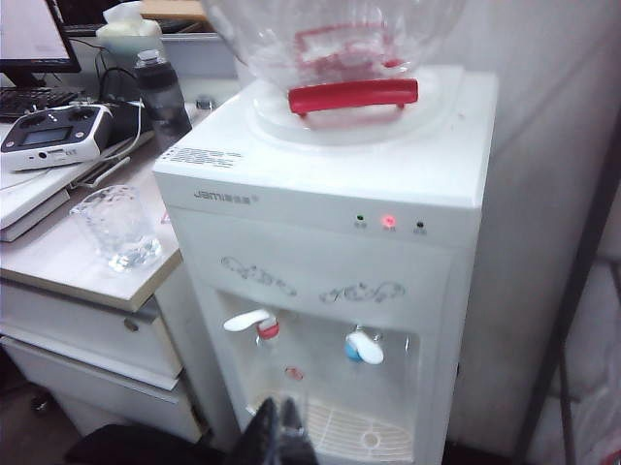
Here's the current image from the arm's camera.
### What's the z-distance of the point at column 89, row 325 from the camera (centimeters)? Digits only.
68.5

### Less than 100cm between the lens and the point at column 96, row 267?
yes

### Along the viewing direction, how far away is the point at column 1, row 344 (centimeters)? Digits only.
84.6

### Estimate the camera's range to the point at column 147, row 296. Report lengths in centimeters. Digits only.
60.1

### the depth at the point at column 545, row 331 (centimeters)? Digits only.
74.2

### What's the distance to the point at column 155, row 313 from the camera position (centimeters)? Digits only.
62.6

